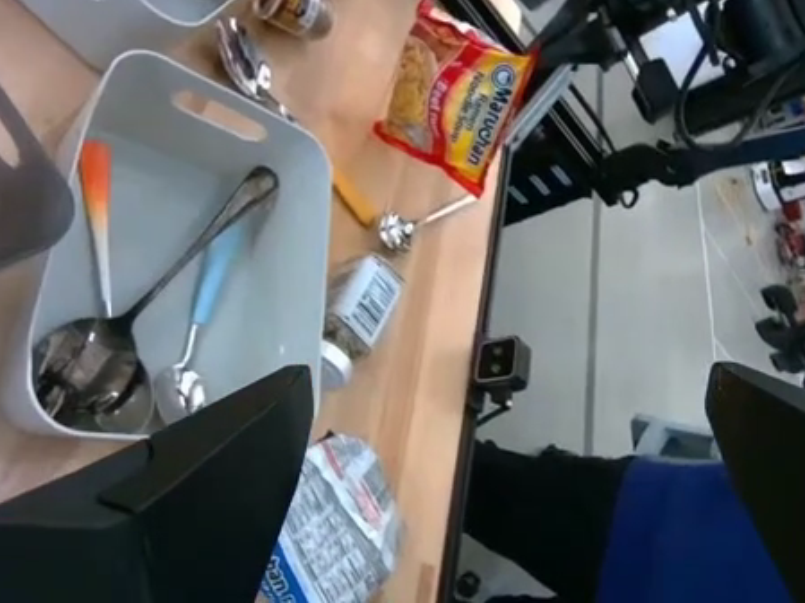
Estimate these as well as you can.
How far is the fingertip position from the spoon seen at (90, 370)?
A. 21.5 in B. 10.4 in
B

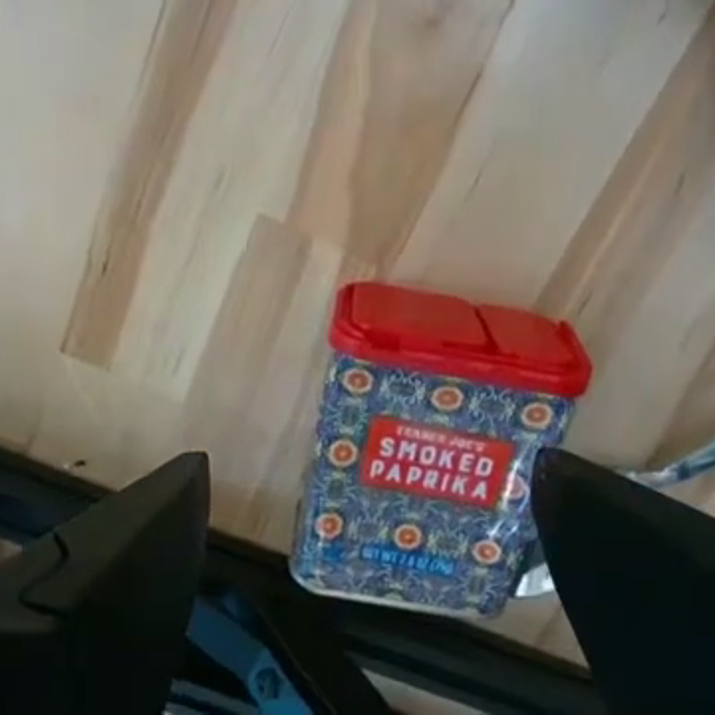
How far is the fingertip position from the smoked paprika tin seen at (455, 378)?
A. 5.3 in B. 3.4 in C. 8.3 in D. 2.2 in
D

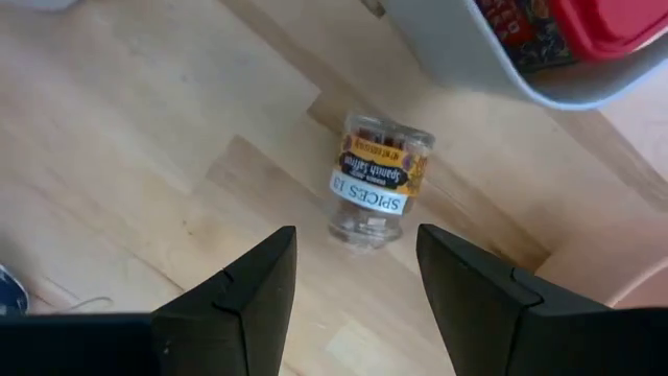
How far is the fingertip position from the white label seen at (386, 202)?
A. 3.1 in B. 2.1 in C. 1.4 in
C

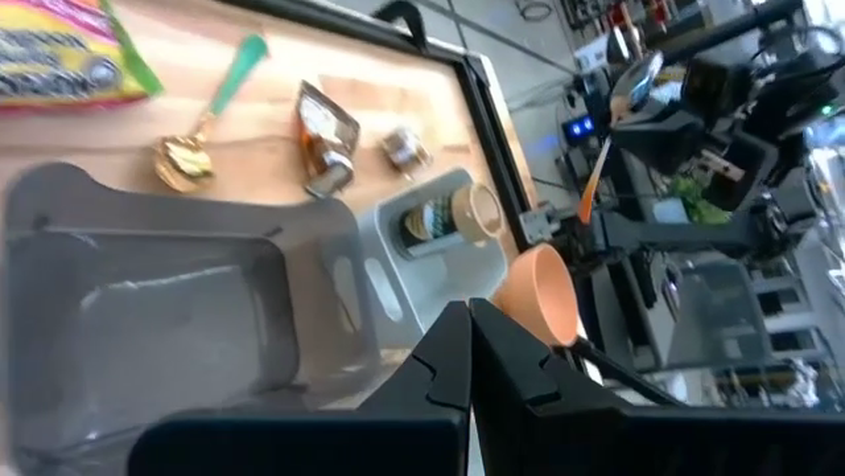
How far is the fingertip position from the snack bag seen at (71, 64)?
A. 11.1 in B. 19.3 in
A

